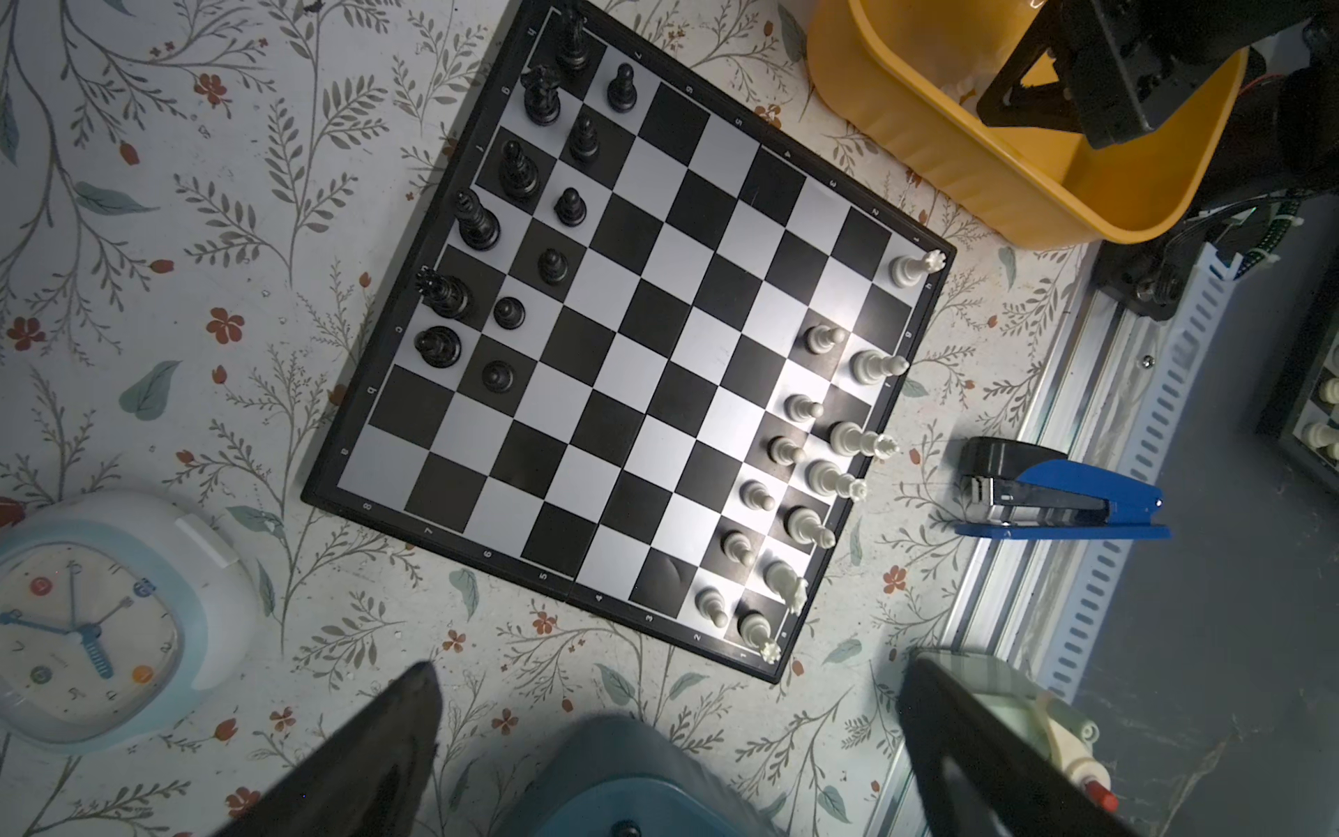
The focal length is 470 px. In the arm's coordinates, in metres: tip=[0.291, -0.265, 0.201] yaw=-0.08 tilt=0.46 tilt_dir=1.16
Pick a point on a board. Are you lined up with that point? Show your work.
Board: pixel (569, 480)
Where the gripper would land: (615, 507)
Gap right in the image ≈ -0.025 m
Gap up in the image ≈ 0.014 m
Image right, in the arm's axes = (cos(yaw), sin(yaw)) = (cos(-0.08), sin(-0.08)) = (0.997, -0.080)
Image up, in the arm's axes = (-sin(yaw), cos(yaw)) = (0.080, 0.997)
Move = gap right × image right + gap up × image up = -0.025 × (0.997, -0.080) + 0.014 × (0.080, 0.997) = (-0.024, 0.016) m
New position = tip + move = (0.291, -0.265) + (-0.024, 0.016) = (0.267, -0.249) m
Distance to move = √((-0.024)² + 0.016²) = 0.029 m
Lined up (within 0.02 m)? 0.029 ≥ 0.02, so no
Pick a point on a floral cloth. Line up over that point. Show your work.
Floral cloth: pixel (225, 141)
Where the gripper would land: (615, 507)
Gap right in the image ≈ -0.192 m
Gap up in the image ≈ 0.176 m
Image right, in the arm's axes = (cos(yaw), sin(yaw)) = (cos(-0.08), sin(-0.08)) = (0.997, -0.080)
Image up, in the arm's axes = (-sin(yaw), cos(yaw)) = (0.080, 0.997)
Move = gap right × image right + gap up × image up = -0.192 × (0.997, -0.080) + 0.176 × (0.080, 0.997) = (-0.177, 0.191) m
New position = tip + move = (0.291, -0.265) + (-0.177, 0.191) = (0.114, -0.074) m
Distance to move = √((-0.177)² + 0.191²) = 0.260 m
Lined up to begin with (within 0.02 m)? 0.260 ≥ 0.02, so no
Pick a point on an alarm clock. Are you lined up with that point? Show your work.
Alarm clock: pixel (127, 594)
Where the gripper would land: (615, 507)
Gap right in the image ≈ -0.221 m
Gap up in the image ≈ -0.026 m
Image right, in the arm's axes = (cos(yaw), sin(yaw)) = (cos(-0.08), sin(-0.08)) = (0.997, -0.080)
Image up, in the arm's axes = (-sin(yaw), cos(yaw)) = (0.080, 0.997)
Move = gap right × image right + gap up × image up = -0.221 × (0.997, -0.080) + (-0.026) × (0.080, 0.997) = (-0.222, -0.008) m
New position = tip + move = (0.291, -0.265) + (-0.222, -0.008) = (0.069, -0.273) m
Distance to move = √((-0.222)² + (-0.008)²) = 0.222 m
Lined up (within 0.02 m)? 0.222 ≥ 0.02, so no
